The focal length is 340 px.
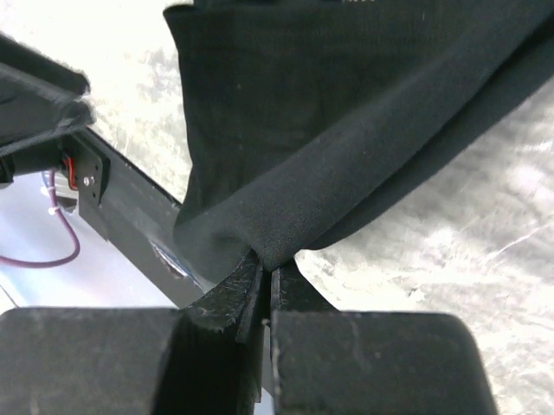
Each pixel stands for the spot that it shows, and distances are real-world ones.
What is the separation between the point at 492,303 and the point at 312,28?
204 millimetres

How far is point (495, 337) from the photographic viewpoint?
0.702ft

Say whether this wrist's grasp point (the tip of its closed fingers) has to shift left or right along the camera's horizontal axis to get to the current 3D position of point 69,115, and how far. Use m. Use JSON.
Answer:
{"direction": "left", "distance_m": 0.111}

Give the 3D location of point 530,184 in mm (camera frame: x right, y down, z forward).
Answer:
(133, -11, 182)

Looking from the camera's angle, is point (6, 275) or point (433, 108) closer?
point (433, 108)

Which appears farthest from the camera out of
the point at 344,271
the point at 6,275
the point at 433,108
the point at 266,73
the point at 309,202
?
the point at 6,275

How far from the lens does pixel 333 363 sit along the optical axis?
0.03m

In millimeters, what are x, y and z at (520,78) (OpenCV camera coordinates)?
(115, -62, 164)

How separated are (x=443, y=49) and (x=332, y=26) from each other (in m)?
0.07

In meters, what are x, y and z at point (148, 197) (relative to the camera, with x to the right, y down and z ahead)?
(-0.147, -0.009, 0.368)

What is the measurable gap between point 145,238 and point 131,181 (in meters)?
0.07

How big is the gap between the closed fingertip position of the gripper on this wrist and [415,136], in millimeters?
91

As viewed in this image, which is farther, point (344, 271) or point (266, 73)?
point (344, 271)

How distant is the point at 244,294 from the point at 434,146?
0.14 meters

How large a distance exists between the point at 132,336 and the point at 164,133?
1.064 feet

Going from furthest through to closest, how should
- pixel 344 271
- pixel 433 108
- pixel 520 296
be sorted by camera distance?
pixel 344 271, pixel 520 296, pixel 433 108

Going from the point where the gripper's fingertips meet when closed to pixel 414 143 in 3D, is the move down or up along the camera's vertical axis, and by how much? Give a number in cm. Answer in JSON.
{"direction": "up", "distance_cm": 5.0}

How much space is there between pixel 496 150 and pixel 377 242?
0.307 feet

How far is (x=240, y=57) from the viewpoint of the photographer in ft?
0.81

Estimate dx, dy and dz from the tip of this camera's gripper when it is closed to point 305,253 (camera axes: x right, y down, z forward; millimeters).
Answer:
(23, 20, 127)

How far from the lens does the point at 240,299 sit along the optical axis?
0.08 m

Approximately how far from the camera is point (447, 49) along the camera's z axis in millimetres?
174

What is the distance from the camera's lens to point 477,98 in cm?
16.8

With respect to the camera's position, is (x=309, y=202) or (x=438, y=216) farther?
(x=438, y=216)

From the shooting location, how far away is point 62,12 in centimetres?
36.4

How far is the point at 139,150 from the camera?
0.36 m

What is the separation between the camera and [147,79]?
1.055ft
